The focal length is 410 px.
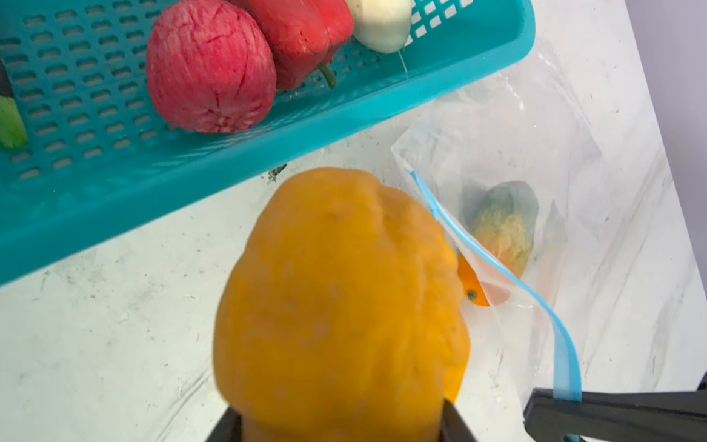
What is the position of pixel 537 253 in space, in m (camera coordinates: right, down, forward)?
(0.181, 0.028, 0.410)

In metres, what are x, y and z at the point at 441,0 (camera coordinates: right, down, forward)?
(0.066, -0.154, 0.296)

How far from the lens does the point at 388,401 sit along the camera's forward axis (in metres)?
0.072

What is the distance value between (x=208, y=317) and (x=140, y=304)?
38 millimetres

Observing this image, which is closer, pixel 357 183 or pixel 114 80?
pixel 357 183

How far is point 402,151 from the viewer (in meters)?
0.335

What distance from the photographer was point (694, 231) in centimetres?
62.4

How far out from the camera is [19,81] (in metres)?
0.204

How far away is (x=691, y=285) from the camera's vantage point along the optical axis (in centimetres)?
56.9

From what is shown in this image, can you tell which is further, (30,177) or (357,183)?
(30,177)

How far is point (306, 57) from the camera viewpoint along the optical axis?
0.761 ft

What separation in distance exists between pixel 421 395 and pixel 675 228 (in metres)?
0.649

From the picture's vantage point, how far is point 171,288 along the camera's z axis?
0.778ft

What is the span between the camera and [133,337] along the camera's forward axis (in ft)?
0.740

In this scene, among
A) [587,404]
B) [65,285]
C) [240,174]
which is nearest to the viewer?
[240,174]

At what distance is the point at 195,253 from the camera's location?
0.806 ft

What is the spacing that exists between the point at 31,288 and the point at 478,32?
0.304 metres

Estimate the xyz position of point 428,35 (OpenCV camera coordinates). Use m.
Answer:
(0.058, -0.135, 0.309)

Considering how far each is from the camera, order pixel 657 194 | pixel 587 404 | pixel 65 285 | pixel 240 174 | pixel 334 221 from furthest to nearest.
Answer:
pixel 657 194 > pixel 65 285 > pixel 587 404 > pixel 240 174 > pixel 334 221

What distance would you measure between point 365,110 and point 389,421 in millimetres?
142

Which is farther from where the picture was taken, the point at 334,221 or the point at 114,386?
the point at 114,386

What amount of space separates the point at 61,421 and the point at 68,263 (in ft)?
0.239
